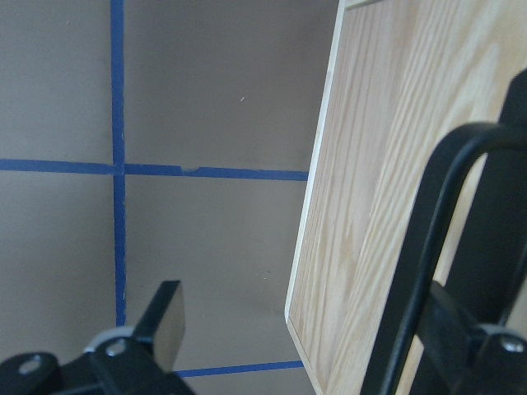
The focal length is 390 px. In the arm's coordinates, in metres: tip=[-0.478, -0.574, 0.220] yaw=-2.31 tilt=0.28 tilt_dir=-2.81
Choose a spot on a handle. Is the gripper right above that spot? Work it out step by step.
Handle: at (424, 256)
Spot straight below the gripper: (230, 163)
Gap right in the picture ≈ 0.032 m
Gap up in the picture ≈ 0.029 m (measured in the arm's xy plane; from this camera angle, the point appears below the landing spot)
Picture right, in the arm's axes = (cos(yaw), sin(yaw)) = (cos(-2.31), sin(-2.31)) = (-0.674, -0.739)
Picture up, in the arm's axes = (-sin(yaw), cos(yaw)) = (0.739, -0.674)
Move = gap right × picture right + gap up × picture up = 0.032 × (-0.674, -0.739) + 0.029 × (0.739, -0.674) = (0.000, -0.043) m
Goal = tip + move = (-0.478, -0.574) + (0.000, -0.043) = (-0.478, -0.617) m
Length of the move = √(0.000² + (-0.043)²) = 0.043 m
Lined up (within 0.02 m)? 0.043 ≥ 0.02, so no
